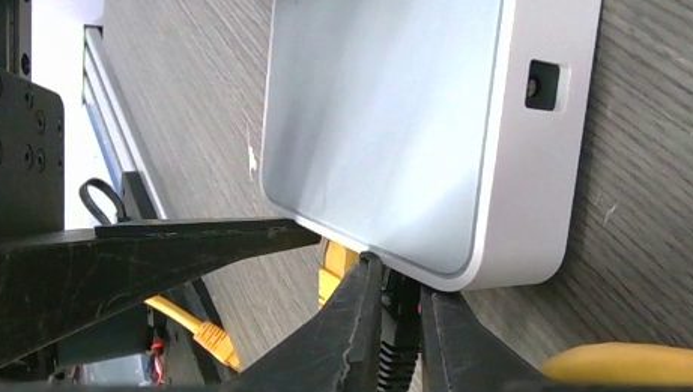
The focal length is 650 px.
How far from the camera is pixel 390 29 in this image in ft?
0.45

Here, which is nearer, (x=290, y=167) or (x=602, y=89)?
(x=602, y=89)

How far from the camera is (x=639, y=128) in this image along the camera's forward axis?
11.3 cm

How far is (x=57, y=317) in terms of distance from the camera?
0.13 metres

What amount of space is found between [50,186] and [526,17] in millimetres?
134

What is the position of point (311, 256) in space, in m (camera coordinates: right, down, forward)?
(-0.012, 0.022, 0.238)

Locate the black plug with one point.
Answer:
(393, 353)

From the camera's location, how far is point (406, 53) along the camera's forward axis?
0.432 ft

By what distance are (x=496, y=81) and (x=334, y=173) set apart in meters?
0.06

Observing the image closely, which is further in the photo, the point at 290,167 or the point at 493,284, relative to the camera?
the point at 290,167

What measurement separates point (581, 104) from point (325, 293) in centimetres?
9.0

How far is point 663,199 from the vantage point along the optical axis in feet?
0.36

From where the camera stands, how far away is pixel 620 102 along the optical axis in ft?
0.38

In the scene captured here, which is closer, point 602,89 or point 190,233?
point 602,89

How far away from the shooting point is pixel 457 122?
0.12 meters

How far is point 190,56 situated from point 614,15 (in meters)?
0.27

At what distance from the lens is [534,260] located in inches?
4.74

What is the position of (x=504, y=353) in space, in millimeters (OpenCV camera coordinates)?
(23, 22, 90)
